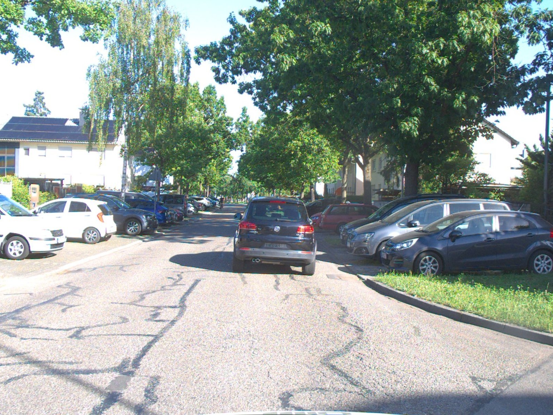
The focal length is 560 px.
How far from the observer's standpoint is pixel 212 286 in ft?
33.9

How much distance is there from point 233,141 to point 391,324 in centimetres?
5156

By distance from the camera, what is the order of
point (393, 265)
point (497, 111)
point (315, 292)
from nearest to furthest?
1. point (315, 292)
2. point (393, 265)
3. point (497, 111)

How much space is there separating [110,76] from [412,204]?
16362mm

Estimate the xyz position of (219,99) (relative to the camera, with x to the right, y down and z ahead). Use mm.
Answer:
(-5881, -10611, 57566)

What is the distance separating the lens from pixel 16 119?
59.8m

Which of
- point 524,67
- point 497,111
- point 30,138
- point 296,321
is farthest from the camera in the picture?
point 30,138

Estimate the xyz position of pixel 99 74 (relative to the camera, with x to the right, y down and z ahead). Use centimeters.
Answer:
(-818, -584, 2569)

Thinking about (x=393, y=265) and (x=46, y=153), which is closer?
(x=393, y=265)

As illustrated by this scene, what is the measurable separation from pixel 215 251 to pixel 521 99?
9.77 m

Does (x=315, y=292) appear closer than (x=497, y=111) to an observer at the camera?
Yes

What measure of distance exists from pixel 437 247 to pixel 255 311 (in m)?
5.78

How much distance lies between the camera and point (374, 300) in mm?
9265

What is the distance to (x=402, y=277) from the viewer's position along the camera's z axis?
450 inches

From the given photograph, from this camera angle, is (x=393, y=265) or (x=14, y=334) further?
(x=393, y=265)

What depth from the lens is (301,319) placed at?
7570 mm

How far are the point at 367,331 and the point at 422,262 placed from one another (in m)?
5.75

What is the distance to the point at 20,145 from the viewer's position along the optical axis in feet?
183

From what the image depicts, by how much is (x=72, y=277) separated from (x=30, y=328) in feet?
18.1

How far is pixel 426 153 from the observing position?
20457 mm

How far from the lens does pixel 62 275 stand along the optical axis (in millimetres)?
12859

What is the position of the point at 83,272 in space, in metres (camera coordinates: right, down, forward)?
(-4.53, 1.45, 13.15)

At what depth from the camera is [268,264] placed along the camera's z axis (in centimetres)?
1169
